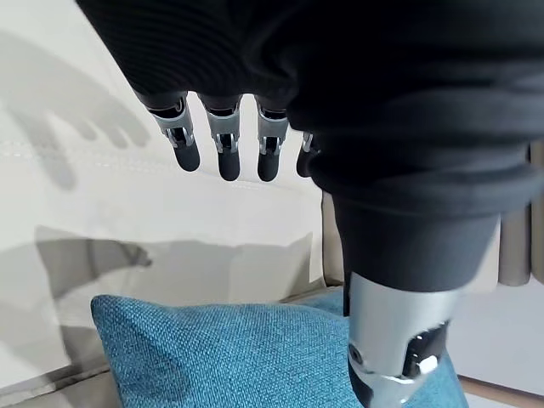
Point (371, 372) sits 85 millimetres from the camera.
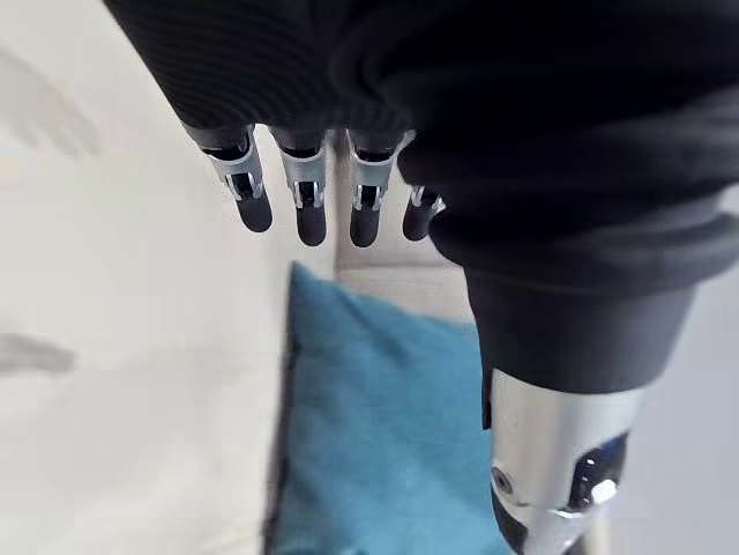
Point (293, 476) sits 382 millimetres from the camera.
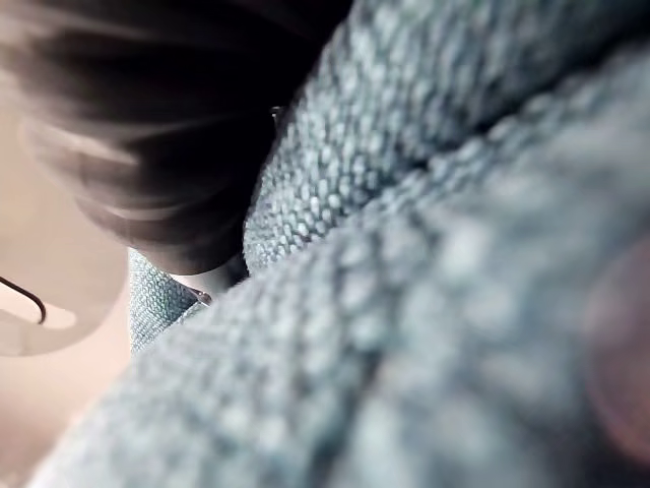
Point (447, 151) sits 63 millimetres from the camera.
